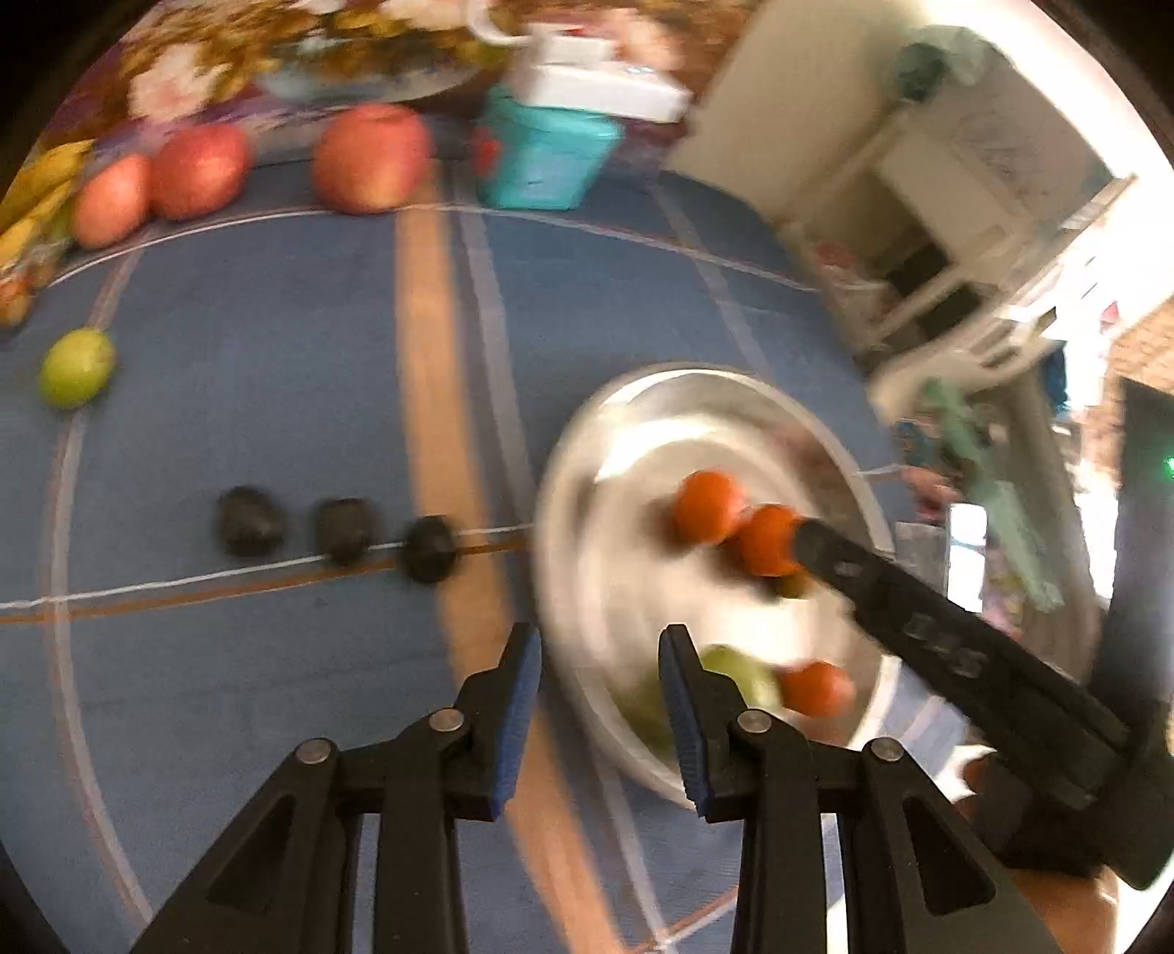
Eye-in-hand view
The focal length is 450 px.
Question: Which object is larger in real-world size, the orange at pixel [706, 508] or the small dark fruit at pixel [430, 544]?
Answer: The orange

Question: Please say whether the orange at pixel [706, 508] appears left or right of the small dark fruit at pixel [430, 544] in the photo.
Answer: Right

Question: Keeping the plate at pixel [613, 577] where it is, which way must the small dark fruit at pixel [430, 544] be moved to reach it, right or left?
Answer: Right

